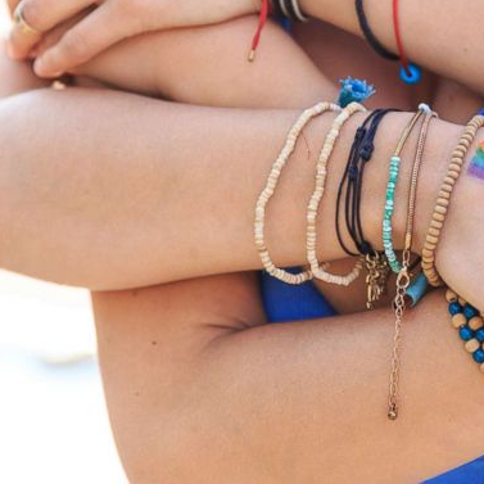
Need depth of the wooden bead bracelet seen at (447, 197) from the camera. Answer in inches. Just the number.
25.8
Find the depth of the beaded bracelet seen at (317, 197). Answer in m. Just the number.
0.668
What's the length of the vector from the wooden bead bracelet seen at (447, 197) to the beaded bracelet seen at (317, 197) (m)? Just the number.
0.048
